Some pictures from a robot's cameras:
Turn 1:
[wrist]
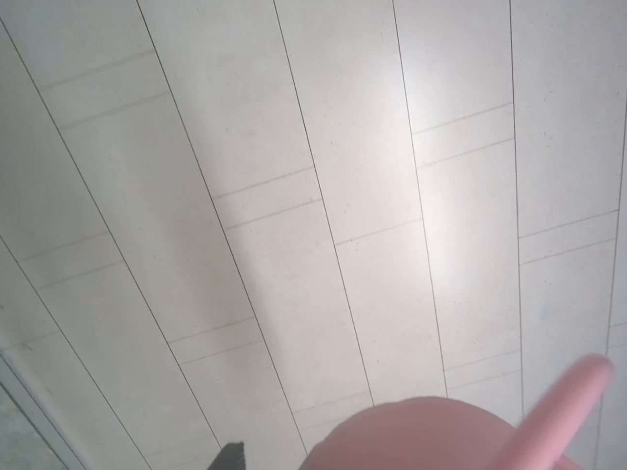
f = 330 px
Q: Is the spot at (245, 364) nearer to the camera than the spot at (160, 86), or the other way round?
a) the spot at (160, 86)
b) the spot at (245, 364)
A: a)
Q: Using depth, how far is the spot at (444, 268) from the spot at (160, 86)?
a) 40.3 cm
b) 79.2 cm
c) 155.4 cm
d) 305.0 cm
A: a)
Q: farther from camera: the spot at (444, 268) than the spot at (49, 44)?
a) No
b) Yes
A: b)
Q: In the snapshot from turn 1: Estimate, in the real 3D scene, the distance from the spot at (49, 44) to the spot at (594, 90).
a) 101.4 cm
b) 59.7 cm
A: b)
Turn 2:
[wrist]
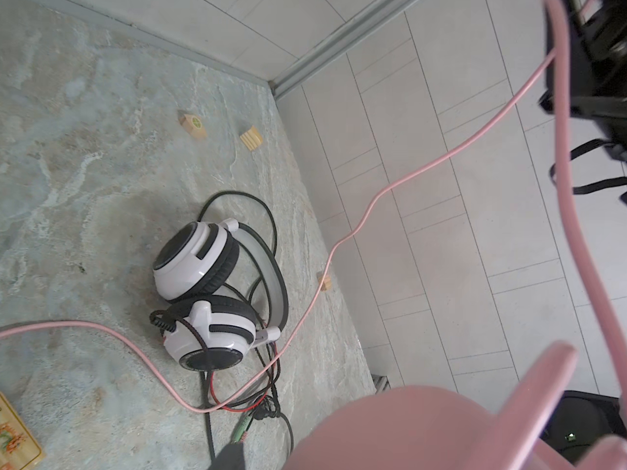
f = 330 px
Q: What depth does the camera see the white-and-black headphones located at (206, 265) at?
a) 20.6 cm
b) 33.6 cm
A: b)
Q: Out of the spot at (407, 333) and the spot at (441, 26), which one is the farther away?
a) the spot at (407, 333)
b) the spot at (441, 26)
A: a)
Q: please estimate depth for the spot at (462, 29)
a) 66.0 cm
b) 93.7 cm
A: a)
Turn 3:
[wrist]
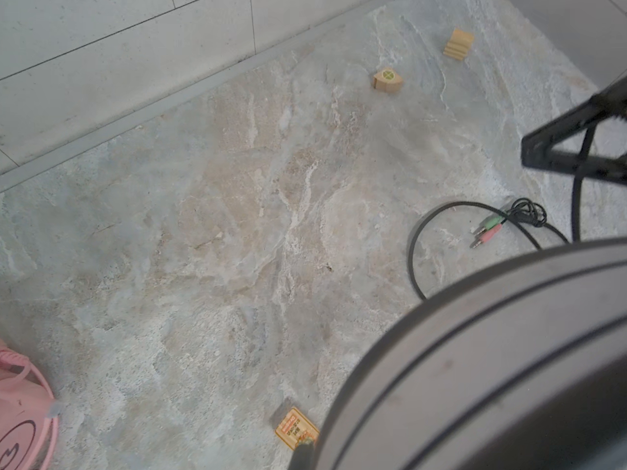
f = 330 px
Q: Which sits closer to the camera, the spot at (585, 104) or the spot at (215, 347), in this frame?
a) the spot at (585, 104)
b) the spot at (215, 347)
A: a)
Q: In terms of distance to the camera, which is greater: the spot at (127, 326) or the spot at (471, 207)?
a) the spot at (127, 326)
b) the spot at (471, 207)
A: b)
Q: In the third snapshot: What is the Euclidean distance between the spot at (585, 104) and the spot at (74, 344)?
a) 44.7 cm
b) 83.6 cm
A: a)
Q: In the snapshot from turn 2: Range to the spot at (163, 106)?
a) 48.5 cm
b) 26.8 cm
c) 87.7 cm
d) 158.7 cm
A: a)
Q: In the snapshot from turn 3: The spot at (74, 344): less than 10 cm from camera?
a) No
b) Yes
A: a)
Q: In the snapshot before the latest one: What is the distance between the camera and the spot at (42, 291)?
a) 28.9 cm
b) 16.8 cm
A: a)
